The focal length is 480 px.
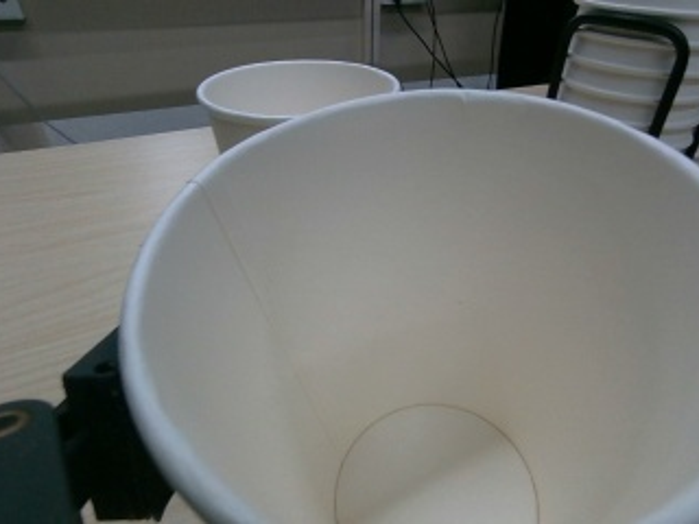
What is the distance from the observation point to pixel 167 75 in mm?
1562

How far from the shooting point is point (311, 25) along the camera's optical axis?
5.222ft

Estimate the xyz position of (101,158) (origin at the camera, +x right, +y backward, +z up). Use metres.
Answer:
(-0.211, -0.419, 0.089)

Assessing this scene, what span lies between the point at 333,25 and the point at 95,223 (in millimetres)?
1509

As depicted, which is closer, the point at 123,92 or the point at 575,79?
the point at 575,79

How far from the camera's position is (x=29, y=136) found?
153.4cm

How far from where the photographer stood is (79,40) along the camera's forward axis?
1.444 meters

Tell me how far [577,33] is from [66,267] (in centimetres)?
32.8

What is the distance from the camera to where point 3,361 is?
0.742 ft

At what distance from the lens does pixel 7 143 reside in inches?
60.06

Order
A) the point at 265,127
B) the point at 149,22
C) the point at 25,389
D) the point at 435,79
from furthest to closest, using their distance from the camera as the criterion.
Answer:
the point at 435,79
the point at 149,22
the point at 25,389
the point at 265,127

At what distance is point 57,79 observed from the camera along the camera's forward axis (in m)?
1.479

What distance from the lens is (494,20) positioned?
5.793ft

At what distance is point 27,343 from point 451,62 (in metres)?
1.851

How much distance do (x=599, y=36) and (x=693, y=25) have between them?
4.4 centimetres

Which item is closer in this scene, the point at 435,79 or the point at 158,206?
the point at 158,206

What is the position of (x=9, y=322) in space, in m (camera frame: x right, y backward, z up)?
(-0.169, -0.247, -0.030)

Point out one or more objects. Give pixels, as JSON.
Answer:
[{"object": "held cup", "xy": [464, 317]}]
